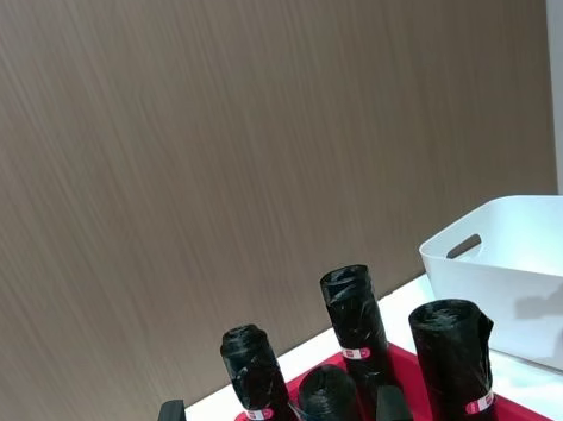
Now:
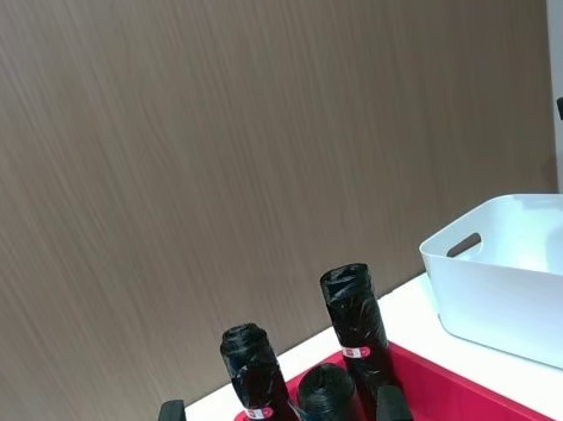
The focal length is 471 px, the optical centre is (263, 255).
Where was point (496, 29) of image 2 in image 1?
[496, 30]
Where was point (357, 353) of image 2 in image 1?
[357, 355]
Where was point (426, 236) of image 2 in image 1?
[426, 237]
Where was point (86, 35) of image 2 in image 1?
[86, 36]
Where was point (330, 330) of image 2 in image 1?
[330, 331]
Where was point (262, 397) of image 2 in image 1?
[262, 398]
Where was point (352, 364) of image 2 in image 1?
[352, 365]
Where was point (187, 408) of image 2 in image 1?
[187, 409]
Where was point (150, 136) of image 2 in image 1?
[150, 137]
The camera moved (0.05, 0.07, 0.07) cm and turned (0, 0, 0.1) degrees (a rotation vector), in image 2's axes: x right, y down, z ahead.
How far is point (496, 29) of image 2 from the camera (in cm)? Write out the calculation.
Match in image 1: (496, 30)
Lens distortion: small
Without the rotation = (496, 30) rotated by (0, 0, -0.1) degrees = (496, 30)
Disparity in y = 30 - 29 = 1 px, too small to triangulate
Estimated depth ~ 71.7 cm
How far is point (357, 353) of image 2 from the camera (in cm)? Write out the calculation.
Match in image 1: (357, 355)
Lens distortion: small
Without the rotation = (357, 355) rotated by (0, 0, -0.1) degrees = (357, 355)
Disparity in y = 355 - 353 = 2 px, too small to triangulate
Estimated depth ~ 44.1 cm
